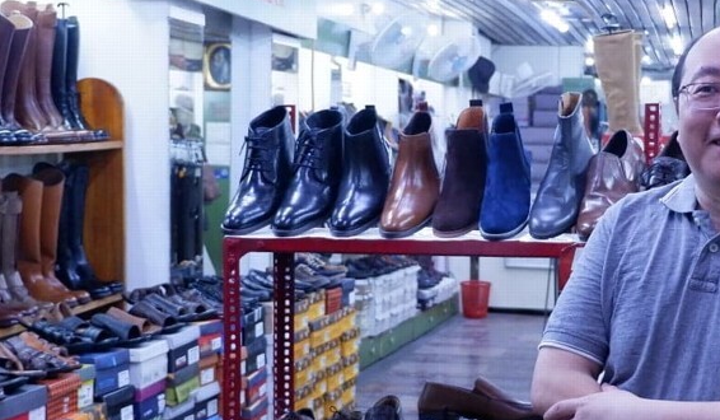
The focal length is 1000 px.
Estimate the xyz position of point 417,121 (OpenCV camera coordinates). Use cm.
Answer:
(16, -24, 270)

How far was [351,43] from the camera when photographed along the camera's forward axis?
9282mm

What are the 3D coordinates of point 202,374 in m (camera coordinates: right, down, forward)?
(-0.63, 0.68, 4.30)

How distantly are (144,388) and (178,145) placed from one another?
2039 mm

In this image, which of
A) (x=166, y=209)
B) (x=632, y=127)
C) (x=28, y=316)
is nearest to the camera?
(x=632, y=127)

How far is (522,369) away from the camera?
7.17 m

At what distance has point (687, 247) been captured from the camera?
1484mm

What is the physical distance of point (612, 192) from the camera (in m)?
2.39

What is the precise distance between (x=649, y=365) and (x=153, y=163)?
4.18 m

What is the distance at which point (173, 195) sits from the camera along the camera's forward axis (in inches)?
220

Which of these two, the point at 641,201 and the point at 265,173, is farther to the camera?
the point at 265,173

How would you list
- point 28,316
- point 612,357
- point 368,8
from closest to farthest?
point 612,357
point 28,316
point 368,8

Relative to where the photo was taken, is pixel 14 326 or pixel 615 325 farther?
pixel 14 326

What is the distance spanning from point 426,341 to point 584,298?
6933 millimetres

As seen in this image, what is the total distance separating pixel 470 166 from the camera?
2566 millimetres

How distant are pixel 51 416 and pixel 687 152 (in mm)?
2518

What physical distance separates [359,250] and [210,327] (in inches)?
76.7

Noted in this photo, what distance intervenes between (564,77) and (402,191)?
13191 millimetres

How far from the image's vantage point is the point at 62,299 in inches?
183

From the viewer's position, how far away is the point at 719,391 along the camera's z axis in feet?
4.55

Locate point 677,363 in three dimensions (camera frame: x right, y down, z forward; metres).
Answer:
(0.47, 0.23, 1.45)

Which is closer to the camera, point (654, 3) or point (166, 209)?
point (166, 209)

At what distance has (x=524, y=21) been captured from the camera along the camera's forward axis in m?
12.7
